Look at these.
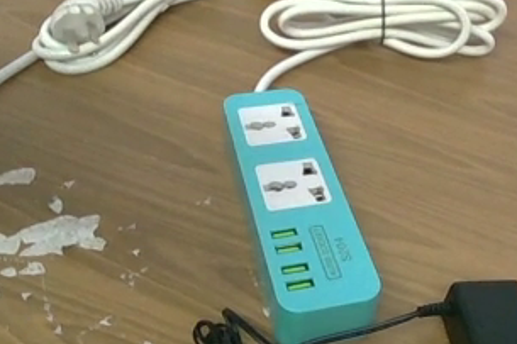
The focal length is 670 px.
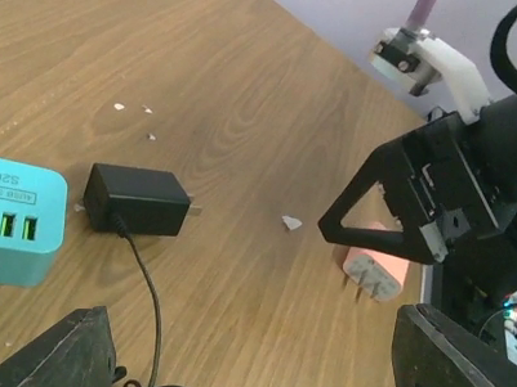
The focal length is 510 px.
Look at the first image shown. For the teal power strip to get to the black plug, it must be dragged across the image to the right.
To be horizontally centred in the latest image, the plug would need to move right.
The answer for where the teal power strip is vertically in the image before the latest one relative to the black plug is up.
